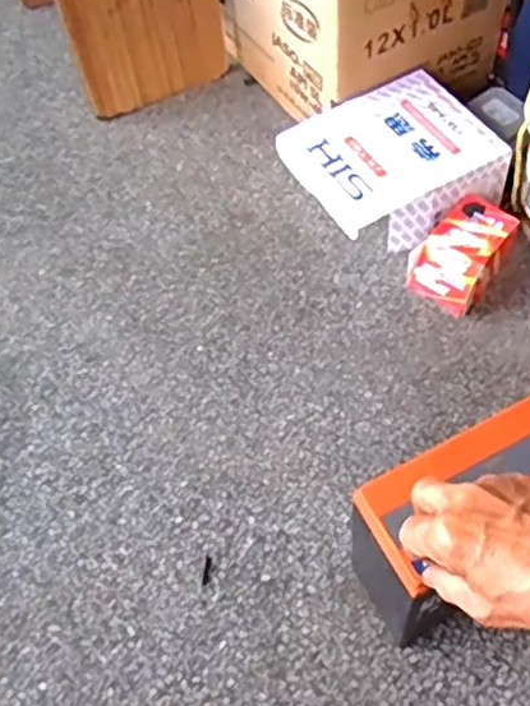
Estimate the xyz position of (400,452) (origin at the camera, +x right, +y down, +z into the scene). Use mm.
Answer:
(124, 91, 698)

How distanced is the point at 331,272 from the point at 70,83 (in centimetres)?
44.7

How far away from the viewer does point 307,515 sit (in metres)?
0.67

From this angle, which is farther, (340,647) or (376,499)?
(340,647)

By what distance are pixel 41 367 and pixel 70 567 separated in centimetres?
20.8

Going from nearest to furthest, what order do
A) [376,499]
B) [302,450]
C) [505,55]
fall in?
1. [376,499]
2. [302,450]
3. [505,55]

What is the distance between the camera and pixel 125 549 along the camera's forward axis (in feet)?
2.20

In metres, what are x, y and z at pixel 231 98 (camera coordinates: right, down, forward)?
(-0.041, -0.318, 0.959)

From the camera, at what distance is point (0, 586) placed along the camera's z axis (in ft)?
2.17

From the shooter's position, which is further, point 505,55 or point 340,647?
point 505,55

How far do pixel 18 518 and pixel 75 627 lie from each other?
112mm

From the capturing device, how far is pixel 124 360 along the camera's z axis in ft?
2.54

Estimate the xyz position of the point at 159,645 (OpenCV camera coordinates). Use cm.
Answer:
(-8.3, 23.1, 62.6)

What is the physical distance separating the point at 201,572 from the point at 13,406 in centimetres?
24.9

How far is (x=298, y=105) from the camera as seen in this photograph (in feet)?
2.95

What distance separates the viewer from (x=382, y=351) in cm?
75.3

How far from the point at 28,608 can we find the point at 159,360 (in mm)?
248

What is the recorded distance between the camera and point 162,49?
0.92m

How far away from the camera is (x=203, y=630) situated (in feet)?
2.06

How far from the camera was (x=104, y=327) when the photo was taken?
795 millimetres

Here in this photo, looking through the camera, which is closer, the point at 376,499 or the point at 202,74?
the point at 376,499

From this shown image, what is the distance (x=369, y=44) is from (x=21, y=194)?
42.7 centimetres

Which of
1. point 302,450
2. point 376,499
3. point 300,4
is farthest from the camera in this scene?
point 300,4
